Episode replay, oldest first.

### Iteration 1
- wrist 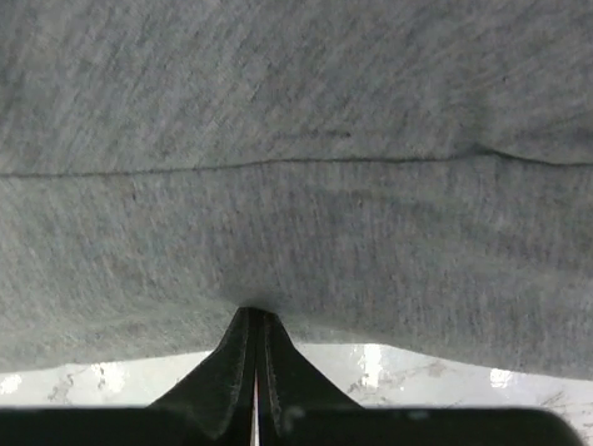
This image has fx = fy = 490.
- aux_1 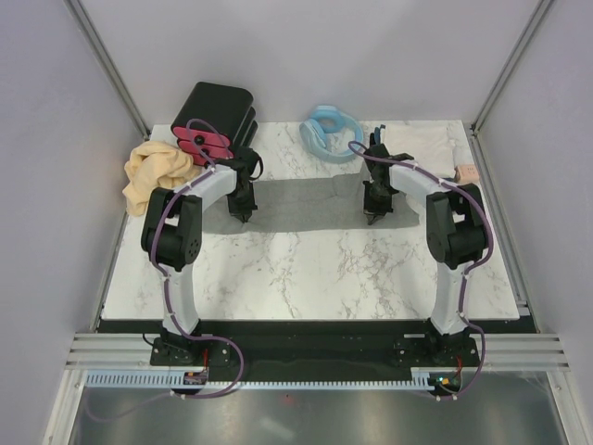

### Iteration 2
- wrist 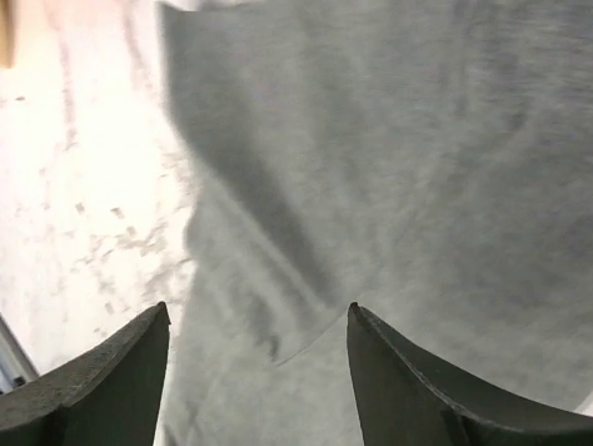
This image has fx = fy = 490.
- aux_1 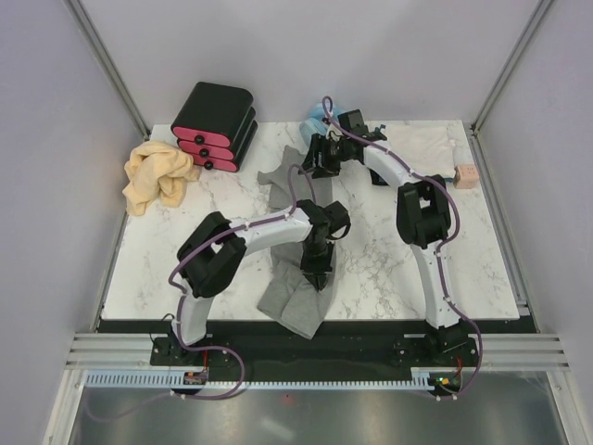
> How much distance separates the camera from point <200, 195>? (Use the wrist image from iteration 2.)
28 cm
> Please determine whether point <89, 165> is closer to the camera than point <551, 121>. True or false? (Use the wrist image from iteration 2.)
false
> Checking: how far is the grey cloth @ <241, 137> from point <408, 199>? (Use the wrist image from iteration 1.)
4 cm
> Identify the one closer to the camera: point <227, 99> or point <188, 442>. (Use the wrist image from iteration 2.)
point <227, 99>
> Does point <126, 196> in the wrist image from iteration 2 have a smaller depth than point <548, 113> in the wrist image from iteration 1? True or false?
false
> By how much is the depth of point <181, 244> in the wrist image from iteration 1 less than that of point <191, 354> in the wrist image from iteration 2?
20 cm
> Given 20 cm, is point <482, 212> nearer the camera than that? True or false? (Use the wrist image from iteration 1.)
true
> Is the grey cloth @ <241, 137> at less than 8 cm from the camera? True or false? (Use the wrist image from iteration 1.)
false
